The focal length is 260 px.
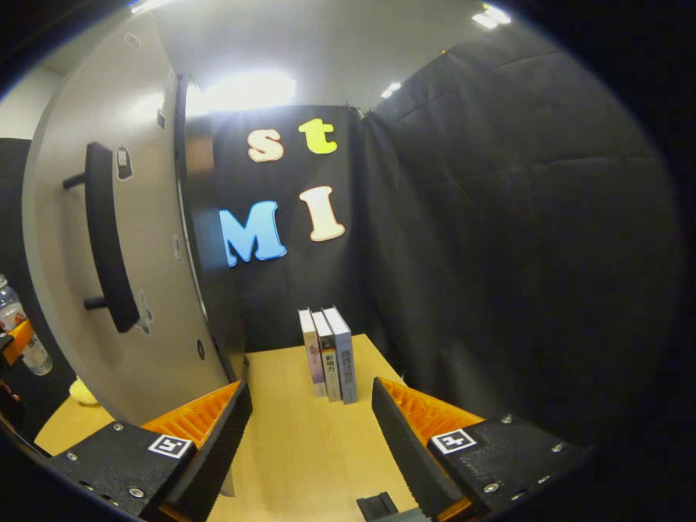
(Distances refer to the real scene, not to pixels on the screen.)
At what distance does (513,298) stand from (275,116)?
4.761 feet

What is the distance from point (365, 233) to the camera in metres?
1.116

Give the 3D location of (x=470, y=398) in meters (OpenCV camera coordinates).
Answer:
(0.480, 0.554, 0.704)

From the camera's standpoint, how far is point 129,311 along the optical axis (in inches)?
4.49

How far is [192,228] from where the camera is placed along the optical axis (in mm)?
372

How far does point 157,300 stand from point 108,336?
113mm

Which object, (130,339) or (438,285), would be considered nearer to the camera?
(130,339)

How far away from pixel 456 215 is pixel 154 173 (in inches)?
32.66

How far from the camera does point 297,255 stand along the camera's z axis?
3.266ft

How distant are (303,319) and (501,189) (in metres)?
0.683

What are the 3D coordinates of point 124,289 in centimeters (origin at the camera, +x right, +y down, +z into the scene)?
(-14.7, 2.0, 11.4)

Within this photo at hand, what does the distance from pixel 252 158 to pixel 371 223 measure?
66.0 cm

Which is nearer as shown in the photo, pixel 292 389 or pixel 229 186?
pixel 292 389

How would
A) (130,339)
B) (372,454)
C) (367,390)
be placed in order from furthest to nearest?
(367,390) → (372,454) → (130,339)

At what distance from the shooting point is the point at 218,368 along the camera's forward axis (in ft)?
1.267

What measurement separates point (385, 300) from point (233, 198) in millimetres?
819

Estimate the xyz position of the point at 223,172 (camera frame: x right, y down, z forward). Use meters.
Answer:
(-0.552, -0.476, 0.972)

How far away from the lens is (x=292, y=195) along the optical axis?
104.5cm

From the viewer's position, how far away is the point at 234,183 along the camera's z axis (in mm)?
975

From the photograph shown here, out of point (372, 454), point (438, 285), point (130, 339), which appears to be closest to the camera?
point (130, 339)

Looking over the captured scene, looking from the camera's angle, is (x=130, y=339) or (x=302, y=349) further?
(x=302, y=349)

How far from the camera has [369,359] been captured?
0.703 metres

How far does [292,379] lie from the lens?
0.616m
